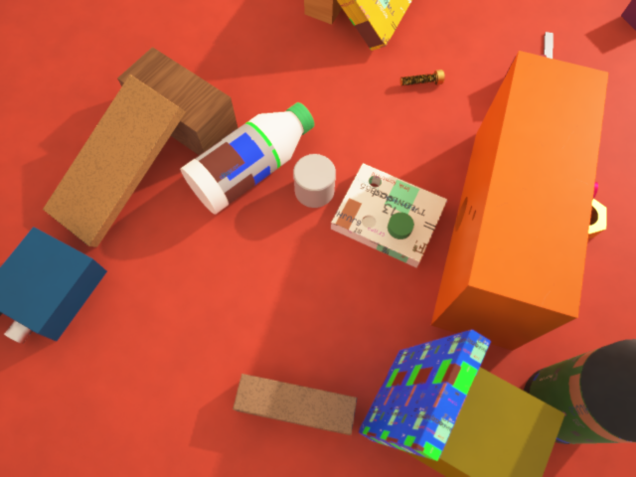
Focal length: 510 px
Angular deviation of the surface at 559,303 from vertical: 90 deg
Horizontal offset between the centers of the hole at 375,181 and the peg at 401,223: 0.054 metres
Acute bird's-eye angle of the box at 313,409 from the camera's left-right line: 11 deg
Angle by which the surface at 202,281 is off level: 0 deg
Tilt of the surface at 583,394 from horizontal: 90 deg
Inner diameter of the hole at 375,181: 0.013 metres
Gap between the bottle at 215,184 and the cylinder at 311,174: 0.014 metres
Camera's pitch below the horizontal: 67 deg
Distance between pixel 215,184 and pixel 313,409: 0.214 metres
